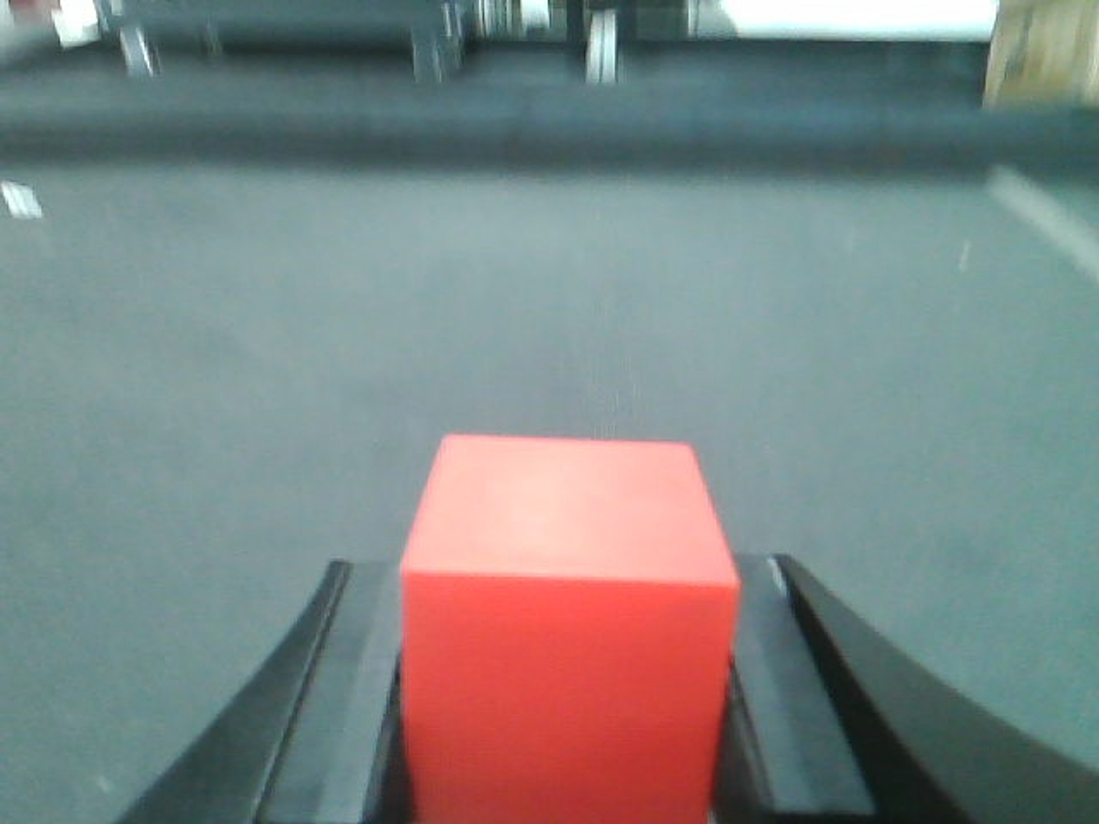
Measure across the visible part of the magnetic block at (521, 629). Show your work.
True span ≈ 3.4 cm
Edge pixels: (402, 629), (734, 629)
Span in pixels = 734 − 402 = 332 px
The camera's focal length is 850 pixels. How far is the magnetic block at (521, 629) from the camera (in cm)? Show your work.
Depth = focal length × true span / span in pixels = 850 × 3.4 / 332 = 8.7 cm
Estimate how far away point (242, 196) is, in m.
0.850
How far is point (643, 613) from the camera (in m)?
0.085
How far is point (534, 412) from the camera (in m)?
0.532
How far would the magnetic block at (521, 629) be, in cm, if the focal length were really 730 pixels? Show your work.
Depth = focal length × true span / span in pixels = 730 × 3.4 / 332 = 7.5 cm
